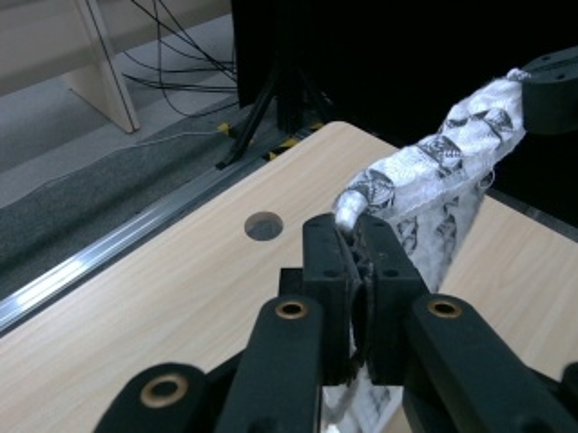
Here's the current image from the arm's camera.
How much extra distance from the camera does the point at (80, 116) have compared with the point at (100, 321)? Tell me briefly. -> Depth difference is 132.6cm.
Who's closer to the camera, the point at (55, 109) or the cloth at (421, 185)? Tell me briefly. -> The cloth at (421, 185) is closer to the camera.
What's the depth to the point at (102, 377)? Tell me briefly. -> Its depth is about 37.6cm.
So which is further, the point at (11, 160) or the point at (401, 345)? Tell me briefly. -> I'd go with the point at (11, 160).
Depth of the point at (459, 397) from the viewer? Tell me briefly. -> It's roughly 5.0cm from the lens.
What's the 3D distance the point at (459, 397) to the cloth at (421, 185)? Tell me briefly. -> 8.5cm or so.
